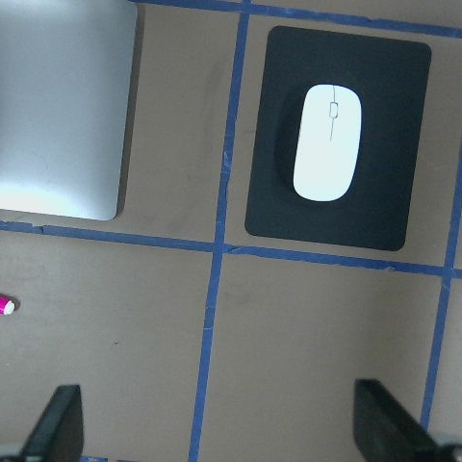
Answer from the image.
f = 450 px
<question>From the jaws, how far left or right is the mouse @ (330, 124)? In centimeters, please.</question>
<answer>Right: 12.8 cm.</answer>
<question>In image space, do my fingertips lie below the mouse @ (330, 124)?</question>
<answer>Yes.</answer>
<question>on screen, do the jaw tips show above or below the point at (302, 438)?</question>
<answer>Above.</answer>
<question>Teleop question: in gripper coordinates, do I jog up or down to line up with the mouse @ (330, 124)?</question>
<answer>Up.</answer>
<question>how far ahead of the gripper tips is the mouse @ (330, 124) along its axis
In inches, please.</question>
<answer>11.1 in.</answer>
